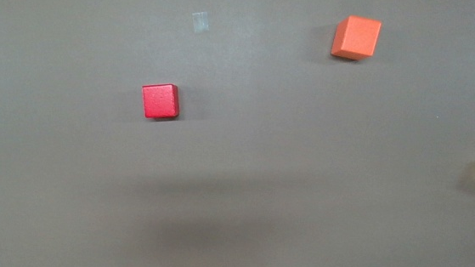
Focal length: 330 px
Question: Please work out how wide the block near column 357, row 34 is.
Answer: 6.0 cm.

